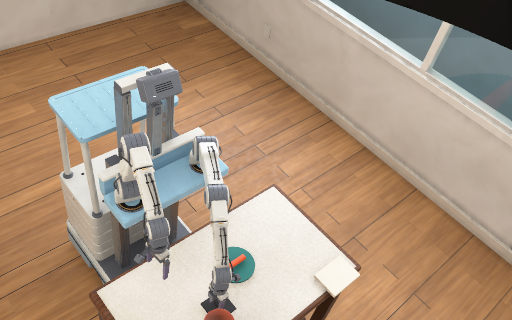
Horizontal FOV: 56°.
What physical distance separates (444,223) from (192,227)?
182.7cm

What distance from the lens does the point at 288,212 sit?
2399mm

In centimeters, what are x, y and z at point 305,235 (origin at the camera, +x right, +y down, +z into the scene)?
(23.8, 36.4, 232.0)

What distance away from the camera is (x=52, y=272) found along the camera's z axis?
278.2 centimetres

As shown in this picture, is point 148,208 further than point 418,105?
No

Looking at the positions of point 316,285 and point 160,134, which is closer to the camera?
point 160,134

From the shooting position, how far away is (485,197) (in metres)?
3.323

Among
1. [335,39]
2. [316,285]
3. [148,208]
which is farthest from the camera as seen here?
[335,39]

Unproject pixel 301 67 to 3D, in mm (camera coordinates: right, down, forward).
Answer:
(395, -802, 4177)

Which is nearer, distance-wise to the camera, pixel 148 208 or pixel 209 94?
pixel 148 208

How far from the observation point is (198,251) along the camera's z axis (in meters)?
2.167

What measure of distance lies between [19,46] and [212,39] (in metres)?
1.697

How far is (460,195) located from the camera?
3.472 metres

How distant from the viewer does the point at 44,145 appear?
11.206 ft

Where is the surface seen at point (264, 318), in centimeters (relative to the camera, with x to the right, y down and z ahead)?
(3.5, 65.8, 200.0)

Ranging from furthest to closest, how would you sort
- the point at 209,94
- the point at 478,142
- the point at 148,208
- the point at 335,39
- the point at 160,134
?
1. the point at 209,94
2. the point at 335,39
3. the point at 478,142
4. the point at 160,134
5. the point at 148,208

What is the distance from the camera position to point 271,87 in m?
4.279

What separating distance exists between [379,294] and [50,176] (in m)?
2.290

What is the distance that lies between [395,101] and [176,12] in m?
2.486

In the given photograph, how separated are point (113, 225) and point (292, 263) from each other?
0.908 m

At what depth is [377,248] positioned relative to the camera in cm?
326.3

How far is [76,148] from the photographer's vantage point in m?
3.443

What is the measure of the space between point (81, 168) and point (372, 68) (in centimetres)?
220.7
